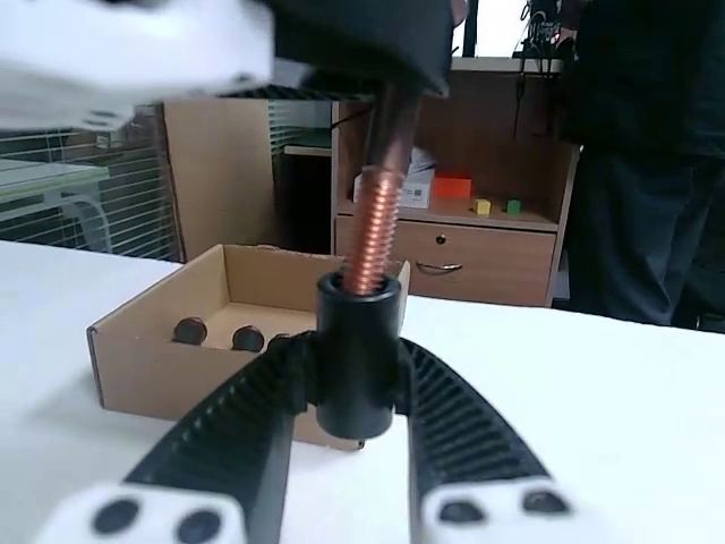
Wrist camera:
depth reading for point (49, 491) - 229mm
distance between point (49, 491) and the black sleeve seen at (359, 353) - 197mm
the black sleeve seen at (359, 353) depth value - 118mm
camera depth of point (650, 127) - 886mm
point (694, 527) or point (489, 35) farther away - Point (489, 35)
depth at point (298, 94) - 125mm
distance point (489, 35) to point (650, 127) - 1109mm
